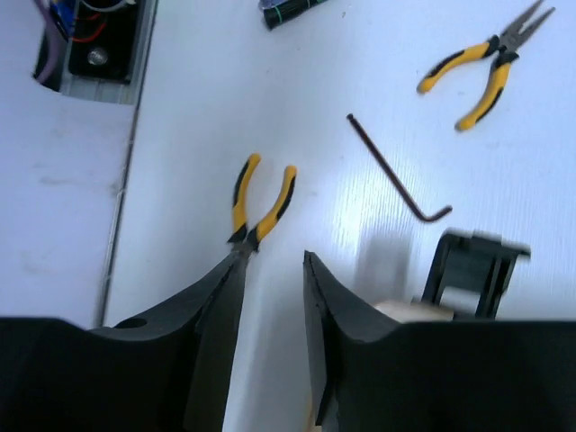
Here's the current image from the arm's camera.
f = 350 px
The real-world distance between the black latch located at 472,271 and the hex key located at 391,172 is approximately sixteen centimetres.
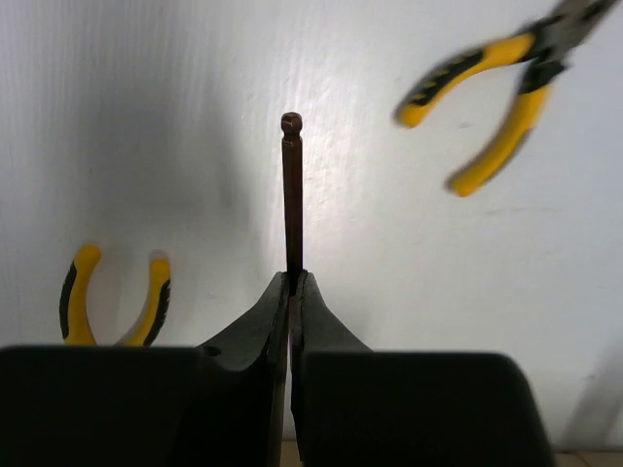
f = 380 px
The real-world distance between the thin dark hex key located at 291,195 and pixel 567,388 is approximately thirty-four centimetres.
